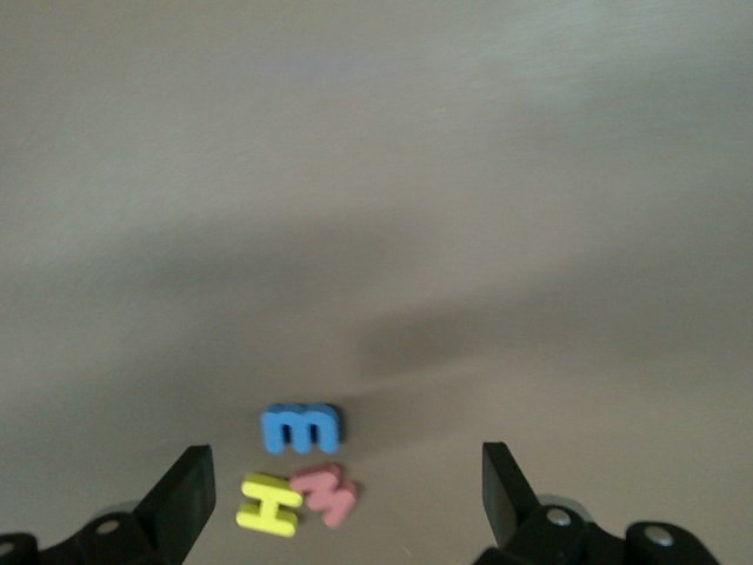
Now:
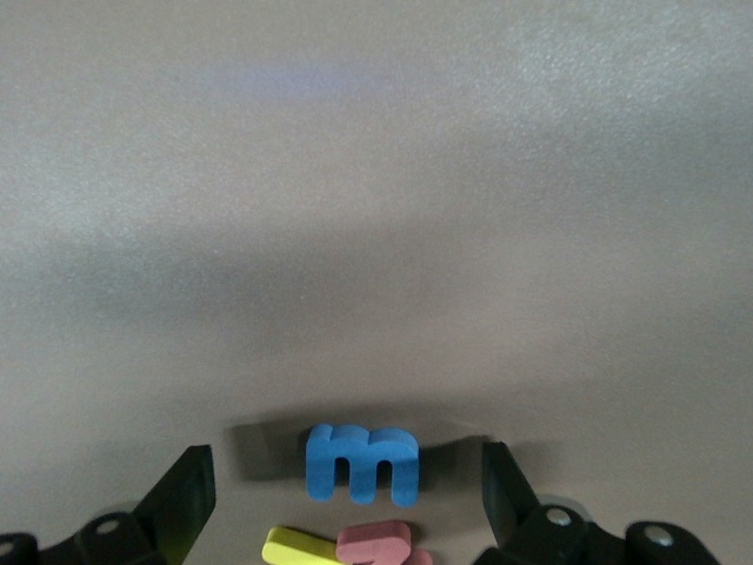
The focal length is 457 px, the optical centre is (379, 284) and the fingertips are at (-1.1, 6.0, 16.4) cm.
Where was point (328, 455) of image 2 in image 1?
[276, 423]
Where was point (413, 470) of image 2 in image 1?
[334, 429]
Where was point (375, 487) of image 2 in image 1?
[310, 443]
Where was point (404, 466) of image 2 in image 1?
[327, 427]
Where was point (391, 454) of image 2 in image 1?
[317, 420]
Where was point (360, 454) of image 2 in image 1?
[297, 422]
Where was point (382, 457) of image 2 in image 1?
[312, 422]
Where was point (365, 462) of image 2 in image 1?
[301, 426]
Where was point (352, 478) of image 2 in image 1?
[294, 437]
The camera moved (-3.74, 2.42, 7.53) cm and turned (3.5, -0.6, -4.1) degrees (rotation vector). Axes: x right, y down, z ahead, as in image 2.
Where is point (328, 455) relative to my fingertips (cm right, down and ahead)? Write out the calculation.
Same point in image 1: (276, 423)
Lens distortion: small
Without the rotation = (276, 423) rotated by (-3.5, 0.6, 4.1) degrees = (268, 446)
Shift in x = 268 - 328 = -60 px
Pixels from centre = 268 - 379 = -111 px
Depth = (focal length × move right - pixels from centre × move ahead) / shift = (457 × (-3.74) - (-111) × 7.53) / (-60) = (-1709.18 - (-835.83)) / (-60) = -873.35 / (-60) = 14.6 cm
Right of the camera = (x - centre x) × depth / focal length = (328 - 379) × 14.6 / 457 = -1.6 cm
Down from the camera = (y - centre y) × depth / focal length = (455 - 284) × 14.6 / 457 = 5.5 cm
Offset = (right, down, depth) - fingertips = (-1.6, 5.5, 14.6) - (-1.1, 6.0, 16.4) = (-0.5, -0.5, -1.8) cm
Is that point where the fingertips would close? yes
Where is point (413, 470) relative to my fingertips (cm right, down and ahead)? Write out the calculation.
Same point in image 1: (334, 429)
Lens distortion: small
Without the rotation = (334, 429) rotated by (-3.5, 0.6, 4.1) degrees = (326, 457)
Shift in x = 326 - 413 = -87 px
Pixels from centre = 326 - 379 = -53 px
Depth = (focal length × move right - pixels from centre × move ahead) / shift = (457 × (-3.74) - (-53) × 7.53) / (-87) = (-1709.18 - (-399.09)) / (-87) = -1310.09 / (-87) = 15.1 cm
Right of the camera = (x - centre x) × depth / focal length = (413 - 379) × 15.1 / 457 = 1.1 cm
Down from the camera = (y - centre y) × depth / focal length = (470 - 284) × 15.1 / 457 = 6.1 cm
Offset = (right, down, depth) - fingertips = (1.1, 6.1, 15.1) - (-1.1, 6.0, 16.4) = (2.2, 0.1, -1.3) cm
Is that point where the fingertips would close? maybe
